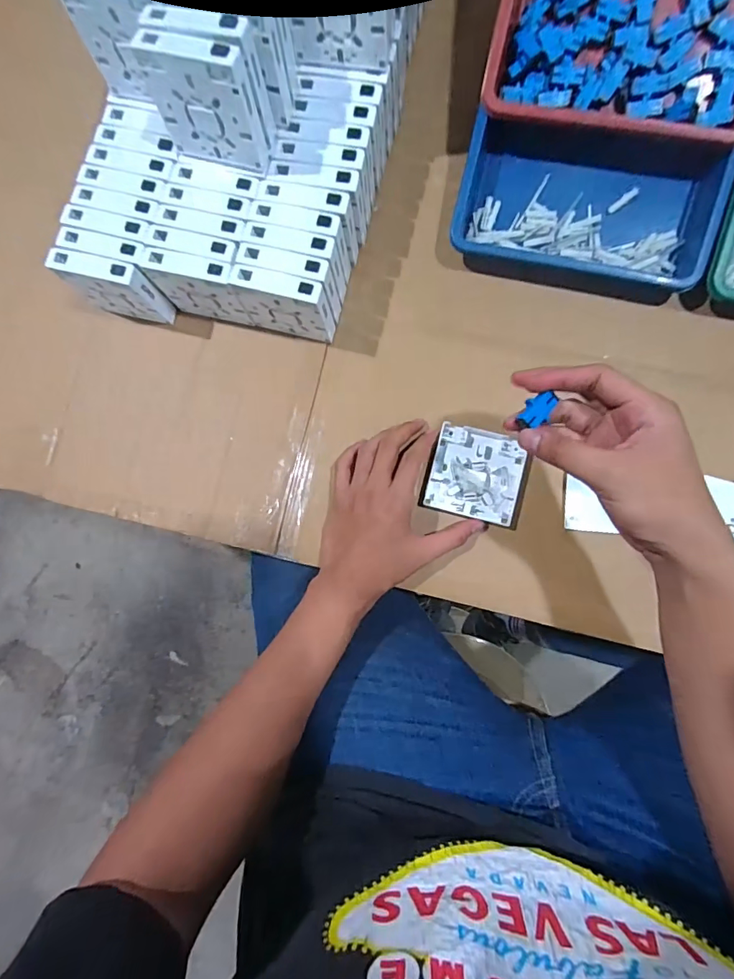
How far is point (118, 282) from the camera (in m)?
0.457
